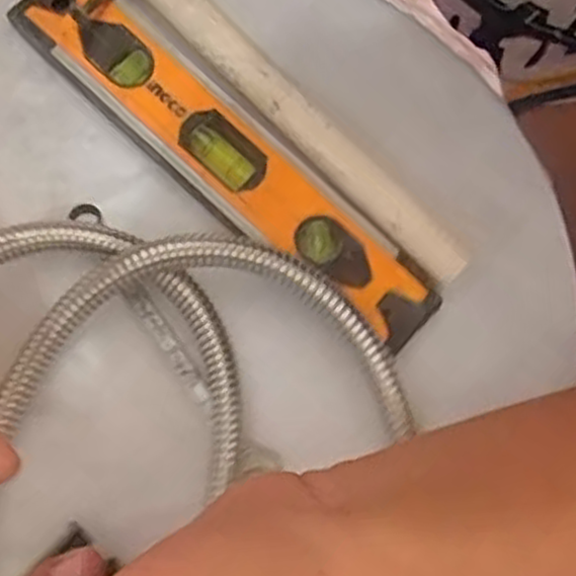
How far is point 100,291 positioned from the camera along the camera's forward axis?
0.30 metres

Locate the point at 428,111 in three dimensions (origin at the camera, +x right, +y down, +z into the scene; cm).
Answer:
(6.3, -7.9, 35.5)

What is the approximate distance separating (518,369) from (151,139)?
7.26 inches

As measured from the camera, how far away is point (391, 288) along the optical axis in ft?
1.04

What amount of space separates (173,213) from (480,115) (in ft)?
0.48

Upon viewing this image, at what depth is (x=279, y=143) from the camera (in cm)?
32.6

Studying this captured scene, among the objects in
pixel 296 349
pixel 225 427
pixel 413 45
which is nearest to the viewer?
pixel 225 427

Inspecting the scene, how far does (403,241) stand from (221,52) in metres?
0.11

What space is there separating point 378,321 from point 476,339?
53 millimetres

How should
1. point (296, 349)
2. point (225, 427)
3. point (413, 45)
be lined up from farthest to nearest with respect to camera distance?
point (413, 45), point (296, 349), point (225, 427)

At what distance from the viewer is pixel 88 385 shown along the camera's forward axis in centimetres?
30.0

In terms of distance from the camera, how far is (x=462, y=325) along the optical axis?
0.34m

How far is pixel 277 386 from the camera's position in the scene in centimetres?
31.9

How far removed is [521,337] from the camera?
13.23 inches

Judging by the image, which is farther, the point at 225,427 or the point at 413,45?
the point at 413,45

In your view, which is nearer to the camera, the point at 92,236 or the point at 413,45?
the point at 92,236

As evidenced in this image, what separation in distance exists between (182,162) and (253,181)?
3.1 cm

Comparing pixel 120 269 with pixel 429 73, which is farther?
pixel 429 73

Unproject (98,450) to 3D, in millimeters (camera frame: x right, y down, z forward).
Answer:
(-75, 64, 293)

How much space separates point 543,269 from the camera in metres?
0.34

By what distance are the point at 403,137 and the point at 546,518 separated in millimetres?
207

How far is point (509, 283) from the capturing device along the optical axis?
34.4 cm

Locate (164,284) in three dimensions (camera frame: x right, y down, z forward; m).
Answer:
(-0.050, -0.001, 0.309)
